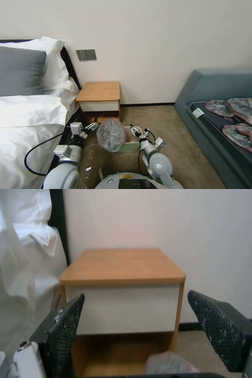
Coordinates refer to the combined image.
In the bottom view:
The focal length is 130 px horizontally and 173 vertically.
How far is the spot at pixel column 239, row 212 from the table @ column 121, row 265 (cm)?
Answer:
68.1 cm
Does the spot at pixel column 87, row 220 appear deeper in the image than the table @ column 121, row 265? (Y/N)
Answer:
Y
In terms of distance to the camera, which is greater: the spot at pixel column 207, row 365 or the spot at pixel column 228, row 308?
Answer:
The spot at pixel column 207, row 365
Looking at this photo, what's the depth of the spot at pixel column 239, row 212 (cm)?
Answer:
67.0 cm
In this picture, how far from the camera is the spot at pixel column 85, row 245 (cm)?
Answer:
69.5 cm
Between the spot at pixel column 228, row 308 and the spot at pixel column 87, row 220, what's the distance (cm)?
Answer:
68.2 cm
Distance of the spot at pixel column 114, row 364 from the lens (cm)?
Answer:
62.5 cm
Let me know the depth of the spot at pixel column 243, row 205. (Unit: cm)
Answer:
65.9 cm
